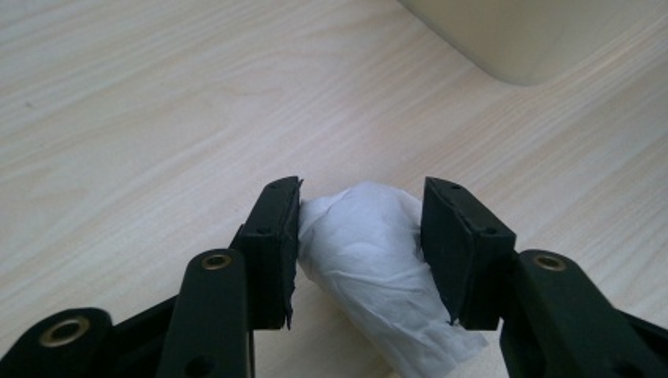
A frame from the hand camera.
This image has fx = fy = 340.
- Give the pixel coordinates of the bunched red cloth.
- I can't see the bunched red cloth here.
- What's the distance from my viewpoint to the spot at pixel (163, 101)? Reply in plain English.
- Close to 7.0 in.
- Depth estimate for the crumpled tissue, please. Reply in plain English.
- Estimated at 3.8 in.
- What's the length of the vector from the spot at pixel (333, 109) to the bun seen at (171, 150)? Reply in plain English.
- No bun in view, so I can't say.
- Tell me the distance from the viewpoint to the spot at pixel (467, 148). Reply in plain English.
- Maybe 6.4 in.
